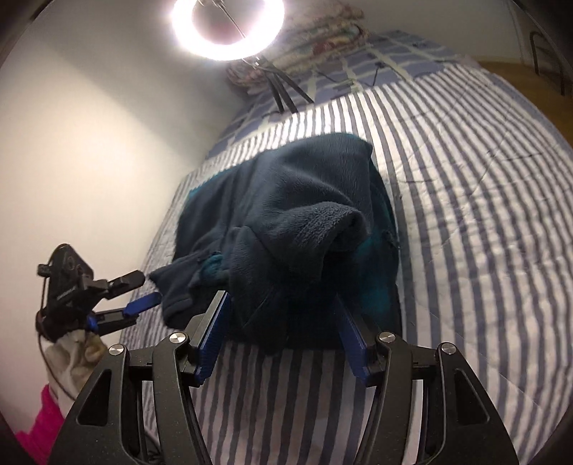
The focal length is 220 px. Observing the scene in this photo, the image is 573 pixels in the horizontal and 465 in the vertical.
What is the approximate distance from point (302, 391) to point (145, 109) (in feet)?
3.009

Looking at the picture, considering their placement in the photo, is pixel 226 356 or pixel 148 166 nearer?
pixel 226 356

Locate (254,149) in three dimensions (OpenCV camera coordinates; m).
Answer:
(-0.062, -0.230, 0.534)

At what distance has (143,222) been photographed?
60.9 centimetres

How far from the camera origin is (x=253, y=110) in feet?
2.751

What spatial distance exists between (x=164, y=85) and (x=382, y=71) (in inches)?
32.35

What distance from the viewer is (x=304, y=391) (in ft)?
0.566

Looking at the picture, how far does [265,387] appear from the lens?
0.194 metres

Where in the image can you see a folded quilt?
(315,39)

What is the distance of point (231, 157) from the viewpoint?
1.919 feet

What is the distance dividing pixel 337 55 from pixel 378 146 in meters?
0.863

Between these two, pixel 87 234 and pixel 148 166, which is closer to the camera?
pixel 87 234

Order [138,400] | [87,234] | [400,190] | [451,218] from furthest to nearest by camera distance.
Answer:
1. [87,234]
2. [400,190]
3. [451,218]
4. [138,400]

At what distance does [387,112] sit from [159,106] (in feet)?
2.612

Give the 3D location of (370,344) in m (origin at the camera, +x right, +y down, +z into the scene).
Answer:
(0.035, 0.040, 0.073)

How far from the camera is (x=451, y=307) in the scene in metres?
0.138

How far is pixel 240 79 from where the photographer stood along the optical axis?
3.096 feet

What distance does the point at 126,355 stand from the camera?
62 millimetres
